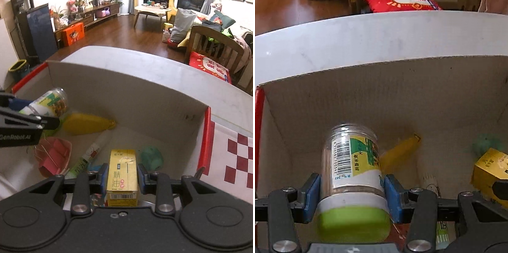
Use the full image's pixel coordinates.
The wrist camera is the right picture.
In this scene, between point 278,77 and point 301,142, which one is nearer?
point 301,142

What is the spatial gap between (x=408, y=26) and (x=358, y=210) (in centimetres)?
40.2

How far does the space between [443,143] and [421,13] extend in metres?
0.333

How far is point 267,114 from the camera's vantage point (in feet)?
0.582

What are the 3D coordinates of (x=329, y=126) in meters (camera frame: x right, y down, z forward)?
(-0.051, -0.001, 0.223)

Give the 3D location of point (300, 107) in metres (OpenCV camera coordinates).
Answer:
(-0.072, -0.017, 0.197)

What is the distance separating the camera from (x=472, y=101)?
24.9 cm

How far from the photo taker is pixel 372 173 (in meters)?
0.134

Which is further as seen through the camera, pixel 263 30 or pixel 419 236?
pixel 263 30

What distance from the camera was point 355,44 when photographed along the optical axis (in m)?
0.382

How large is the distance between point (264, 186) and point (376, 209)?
0.264 ft

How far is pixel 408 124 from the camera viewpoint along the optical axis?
250 mm

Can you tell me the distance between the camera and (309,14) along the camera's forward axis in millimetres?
1874

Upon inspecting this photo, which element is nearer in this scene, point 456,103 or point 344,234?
point 344,234

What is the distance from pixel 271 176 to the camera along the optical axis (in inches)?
6.27

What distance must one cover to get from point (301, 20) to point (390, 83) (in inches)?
77.22

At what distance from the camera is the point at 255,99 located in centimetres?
15.8
